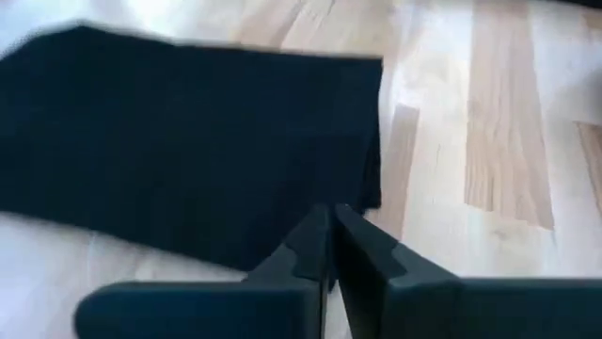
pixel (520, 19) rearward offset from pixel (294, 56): 3.5 cm.
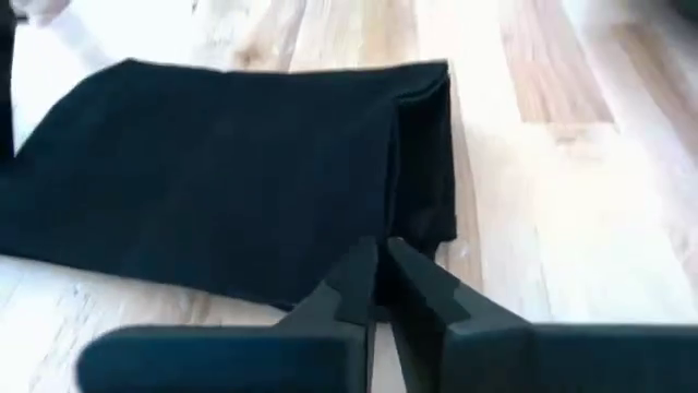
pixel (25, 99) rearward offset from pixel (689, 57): 5.6 cm.
